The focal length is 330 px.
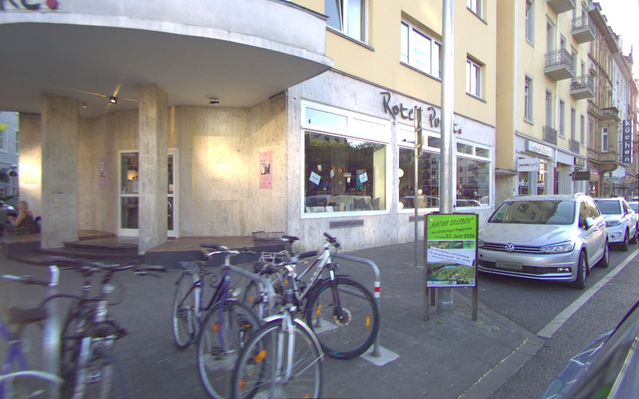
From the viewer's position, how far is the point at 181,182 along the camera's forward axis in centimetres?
825

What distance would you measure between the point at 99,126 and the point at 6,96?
6.76 feet

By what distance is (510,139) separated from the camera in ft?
52.3

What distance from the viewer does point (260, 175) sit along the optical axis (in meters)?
7.93

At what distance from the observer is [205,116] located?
327 inches

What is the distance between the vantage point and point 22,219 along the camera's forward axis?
28.2 ft

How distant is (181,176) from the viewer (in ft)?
27.1

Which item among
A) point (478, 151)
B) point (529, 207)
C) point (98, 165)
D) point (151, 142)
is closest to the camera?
point (151, 142)

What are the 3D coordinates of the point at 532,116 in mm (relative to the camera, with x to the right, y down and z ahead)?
(11593, -4062, 17670)

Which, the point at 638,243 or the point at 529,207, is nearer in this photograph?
the point at 529,207

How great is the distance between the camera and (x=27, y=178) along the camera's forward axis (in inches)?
364

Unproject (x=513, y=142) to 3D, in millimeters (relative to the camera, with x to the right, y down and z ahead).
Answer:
(9521, -2478, 15839)

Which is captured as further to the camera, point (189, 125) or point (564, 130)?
point (564, 130)

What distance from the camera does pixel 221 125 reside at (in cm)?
836

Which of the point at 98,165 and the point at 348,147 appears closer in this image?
the point at 98,165

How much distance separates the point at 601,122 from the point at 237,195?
111 feet

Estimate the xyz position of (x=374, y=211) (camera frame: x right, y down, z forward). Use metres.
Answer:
(1.62, 0.43, 9.05)

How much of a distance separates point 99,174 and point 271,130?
5556mm

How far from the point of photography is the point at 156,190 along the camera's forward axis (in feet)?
22.0

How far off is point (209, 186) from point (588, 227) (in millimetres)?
8027

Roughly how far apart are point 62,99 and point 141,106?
2397mm

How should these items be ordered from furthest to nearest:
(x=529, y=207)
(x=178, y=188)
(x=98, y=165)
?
(x=98, y=165) > (x=178, y=188) > (x=529, y=207)

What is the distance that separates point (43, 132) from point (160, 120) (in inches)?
114
